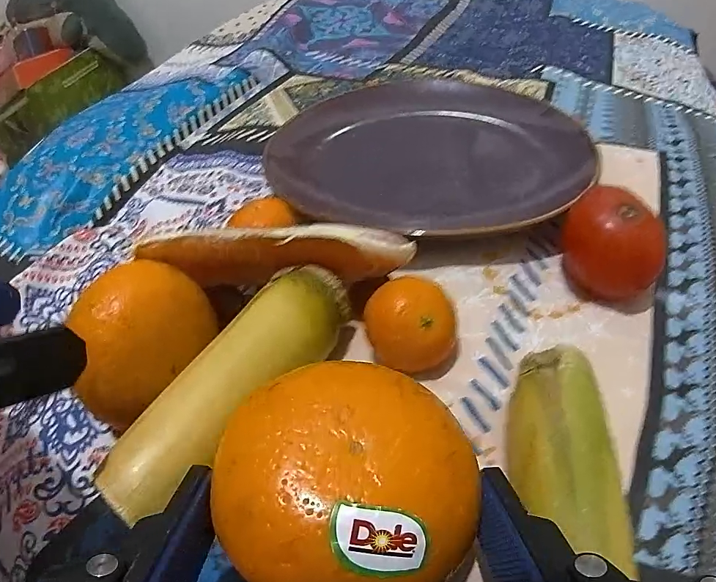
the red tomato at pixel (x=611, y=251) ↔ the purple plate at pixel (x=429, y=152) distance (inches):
5.2
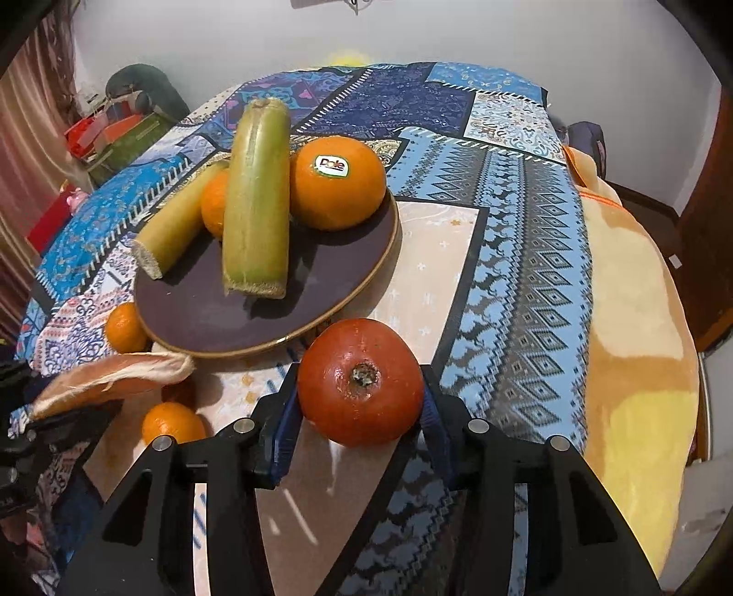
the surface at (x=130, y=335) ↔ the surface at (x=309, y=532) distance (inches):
6.1
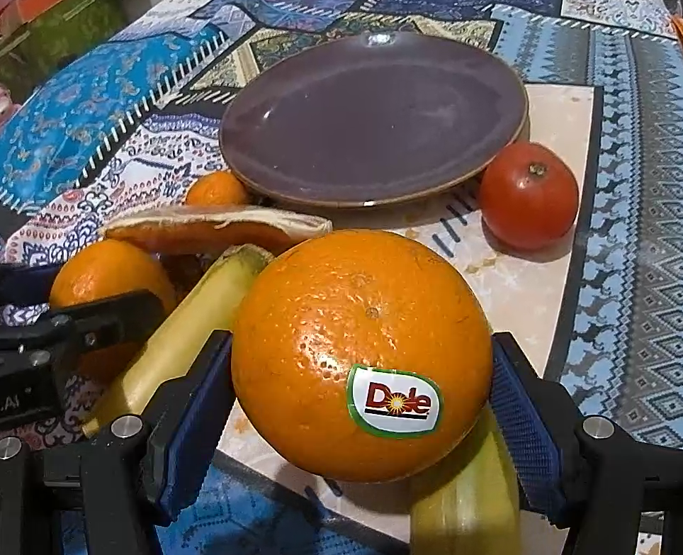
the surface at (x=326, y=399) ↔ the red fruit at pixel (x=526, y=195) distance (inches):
5.4
